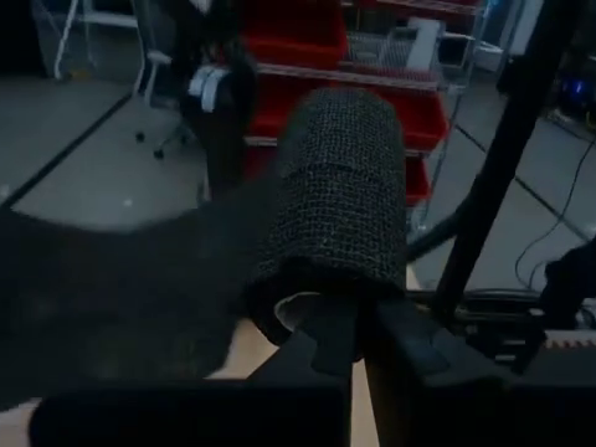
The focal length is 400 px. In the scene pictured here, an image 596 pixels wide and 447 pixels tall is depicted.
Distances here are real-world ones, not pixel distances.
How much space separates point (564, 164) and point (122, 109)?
14.876 feet

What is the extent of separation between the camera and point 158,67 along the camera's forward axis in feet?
9.610

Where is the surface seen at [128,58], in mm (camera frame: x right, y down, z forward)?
(-2114, -2058, 5137)

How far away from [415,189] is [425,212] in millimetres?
147

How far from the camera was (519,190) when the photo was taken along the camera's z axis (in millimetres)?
3352

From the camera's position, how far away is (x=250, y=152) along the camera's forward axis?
1.971 m

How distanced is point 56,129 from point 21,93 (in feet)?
3.627

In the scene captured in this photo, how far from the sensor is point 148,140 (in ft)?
11.503

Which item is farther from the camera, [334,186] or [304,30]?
[304,30]

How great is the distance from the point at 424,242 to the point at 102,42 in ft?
18.163

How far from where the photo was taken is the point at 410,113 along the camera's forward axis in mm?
2096

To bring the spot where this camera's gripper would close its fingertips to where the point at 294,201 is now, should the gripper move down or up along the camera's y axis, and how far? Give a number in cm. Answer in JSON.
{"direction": "up", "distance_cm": 2.6}

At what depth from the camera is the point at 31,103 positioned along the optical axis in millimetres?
3950

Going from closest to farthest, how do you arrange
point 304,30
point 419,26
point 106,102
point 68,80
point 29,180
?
point 304,30, point 419,26, point 29,180, point 106,102, point 68,80

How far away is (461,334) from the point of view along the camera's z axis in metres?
0.710

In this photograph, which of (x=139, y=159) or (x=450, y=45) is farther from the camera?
(x=139, y=159)

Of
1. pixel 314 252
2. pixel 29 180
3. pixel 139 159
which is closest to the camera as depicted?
pixel 314 252

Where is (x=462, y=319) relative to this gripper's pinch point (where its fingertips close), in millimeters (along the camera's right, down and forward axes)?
(286, 156, 609)

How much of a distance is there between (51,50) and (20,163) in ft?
8.393

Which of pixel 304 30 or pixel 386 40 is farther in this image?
pixel 386 40

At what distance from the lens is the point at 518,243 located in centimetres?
259.2

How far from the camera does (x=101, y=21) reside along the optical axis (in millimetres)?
4770

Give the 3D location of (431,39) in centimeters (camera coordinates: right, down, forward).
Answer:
(71.4, -98.5, 211.2)

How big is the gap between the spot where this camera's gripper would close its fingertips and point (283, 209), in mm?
31

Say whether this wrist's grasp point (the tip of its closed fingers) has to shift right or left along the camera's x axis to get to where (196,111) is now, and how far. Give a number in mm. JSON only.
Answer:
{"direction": "left", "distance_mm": 125}

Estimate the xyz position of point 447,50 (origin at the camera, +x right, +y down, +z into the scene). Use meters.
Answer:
(0.808, -0.935, 2.127)

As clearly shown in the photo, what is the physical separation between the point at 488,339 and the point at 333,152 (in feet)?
2.449
